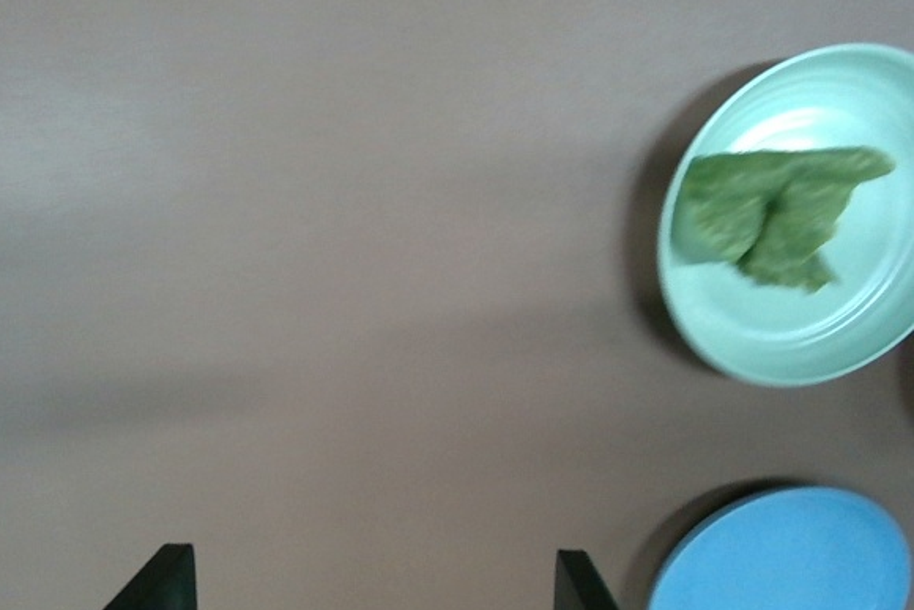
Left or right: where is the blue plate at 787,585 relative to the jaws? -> Compared with the jaws, the blue plate at 787,585 is off to the right.
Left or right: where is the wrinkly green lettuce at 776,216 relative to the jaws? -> Compared with the jaws, the wrinkly green lettuce at 776,216 is off to the right.
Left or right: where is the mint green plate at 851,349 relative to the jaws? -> Compared with the jaws, the mint green plate at 851,349 is off to the right.
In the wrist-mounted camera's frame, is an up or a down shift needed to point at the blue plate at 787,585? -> The gripper, to aim squarely at the blue plate at 787,585, must move in the image down.
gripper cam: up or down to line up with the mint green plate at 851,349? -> In the camera picture, the vertical way to aim at the mint green plate at 851,349 is up.
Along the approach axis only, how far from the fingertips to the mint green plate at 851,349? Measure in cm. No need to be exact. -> The forward offset of the mint green plate at 851,349 from the gripper's fingertips along the tool axis is 23 cm.
